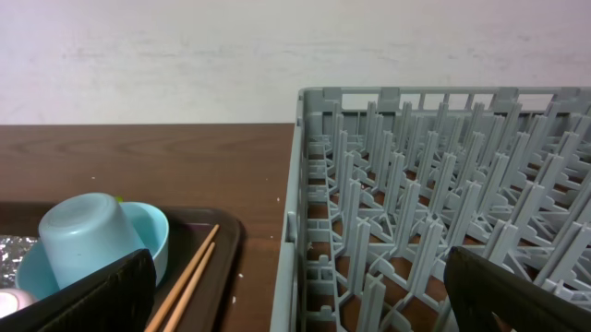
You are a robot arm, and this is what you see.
> If the light-blue cup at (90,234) were pushed directly toward the centre of the photo, which way would it move in the image, left or right? Return JSON.
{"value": "right"}
> Which direction, left or right, do you sweep the light-blue cup to get it farther from the gripper, as the camera sees it? Return JSON.
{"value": "left"}
